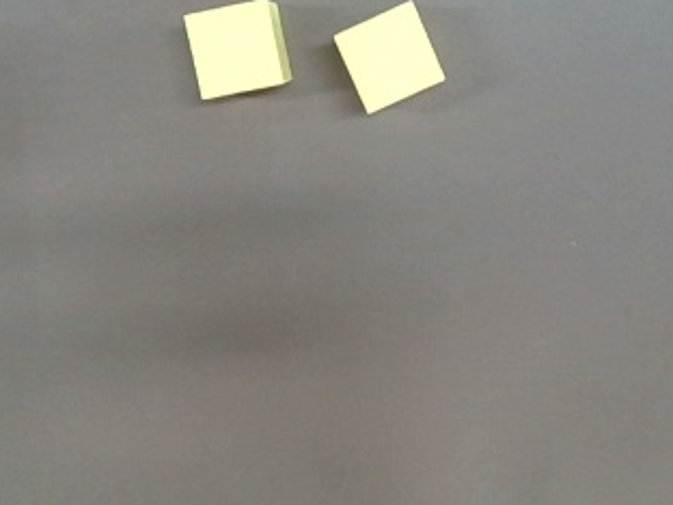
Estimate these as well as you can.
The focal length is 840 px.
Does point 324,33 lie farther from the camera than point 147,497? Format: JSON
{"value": false}
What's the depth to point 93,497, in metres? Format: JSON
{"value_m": 0.754}
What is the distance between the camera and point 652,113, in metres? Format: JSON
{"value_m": 0.641}
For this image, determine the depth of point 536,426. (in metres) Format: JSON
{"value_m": 0.710}
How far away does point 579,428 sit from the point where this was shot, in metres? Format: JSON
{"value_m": 0.708}
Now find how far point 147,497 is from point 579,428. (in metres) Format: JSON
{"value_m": 0.383}
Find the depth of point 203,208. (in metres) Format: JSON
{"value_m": 0.682}
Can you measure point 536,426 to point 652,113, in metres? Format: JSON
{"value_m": 0.274}
